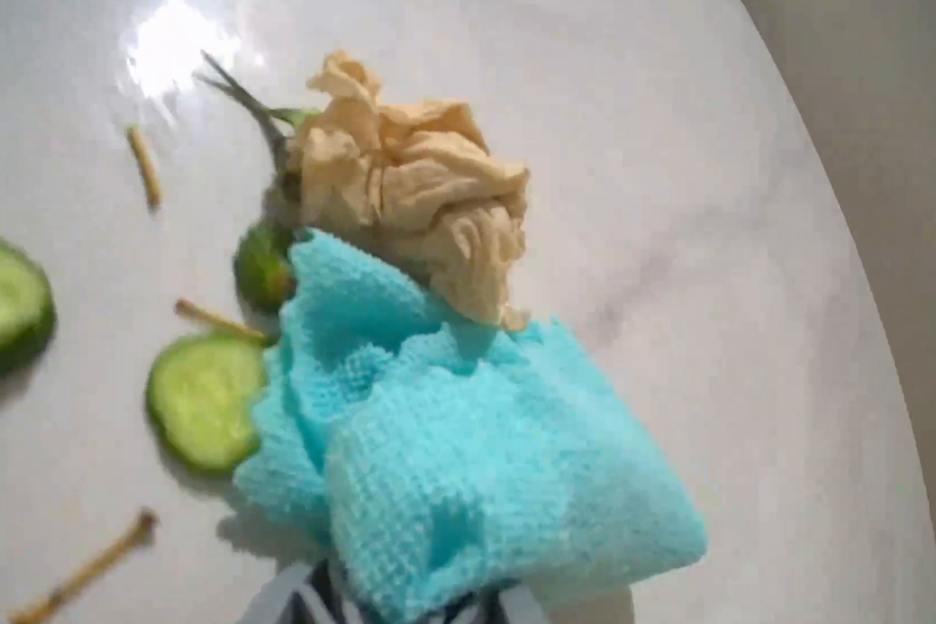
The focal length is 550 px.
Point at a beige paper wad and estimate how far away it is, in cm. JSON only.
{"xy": [420, 175], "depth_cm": 11.1}
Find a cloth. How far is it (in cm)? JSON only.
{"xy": [465, 461], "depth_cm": 9.0}
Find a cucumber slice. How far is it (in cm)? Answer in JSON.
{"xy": [204, 401], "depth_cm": 10.1}
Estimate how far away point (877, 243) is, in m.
0.621
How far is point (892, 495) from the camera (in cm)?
36.9
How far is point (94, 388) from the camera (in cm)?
9.4
